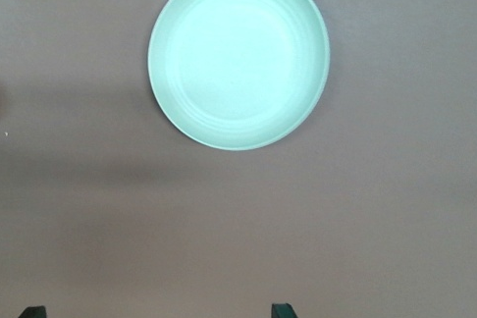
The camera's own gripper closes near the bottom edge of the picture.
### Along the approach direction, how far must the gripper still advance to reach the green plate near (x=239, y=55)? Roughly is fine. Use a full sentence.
The along-axis distance from the fingertips to the green plate near (x=239, y=55) works out to 14 inches.

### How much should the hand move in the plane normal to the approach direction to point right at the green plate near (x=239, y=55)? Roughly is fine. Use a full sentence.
The sideways and vertical offset from the gripper's axis to the green plate near (x=239, y=55) is 3 inches right and 7 inches up.

